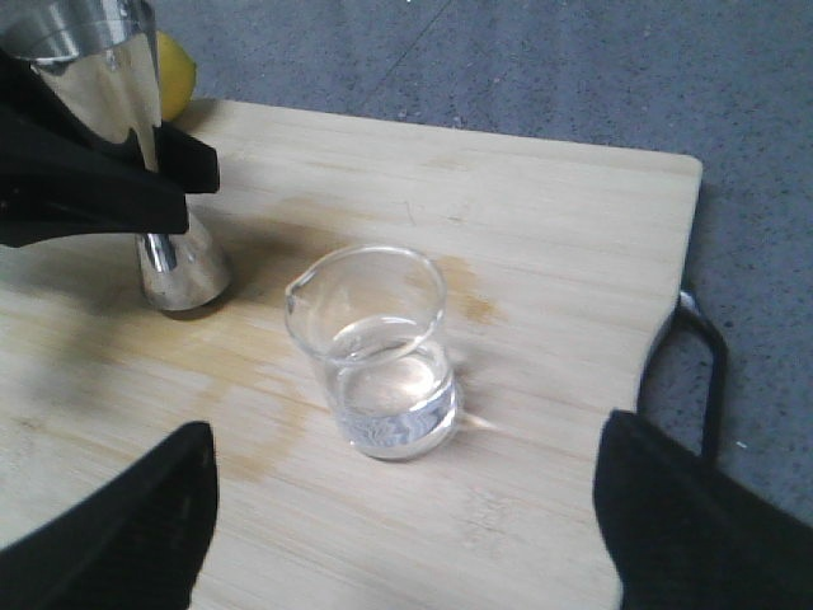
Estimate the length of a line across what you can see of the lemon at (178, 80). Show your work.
Physical span ≈ 4.2 cm
Edge pixels: (176, 41), (180, 113)
Span in the image = √((180 - 176)² + (113 - 41)²) = 72 px
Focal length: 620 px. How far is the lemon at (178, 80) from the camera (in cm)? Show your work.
Depth = focal length · physical span / span in the image = 620 · 4.2 / 72 = 36.2 cm
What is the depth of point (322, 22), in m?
0.513
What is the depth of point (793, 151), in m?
0.324
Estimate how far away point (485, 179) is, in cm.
31.3
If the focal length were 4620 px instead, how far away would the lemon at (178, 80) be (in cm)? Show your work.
Depth = focal length · physical span / span in the image = 4620 · 4.2 / 72 = 269.5 cm
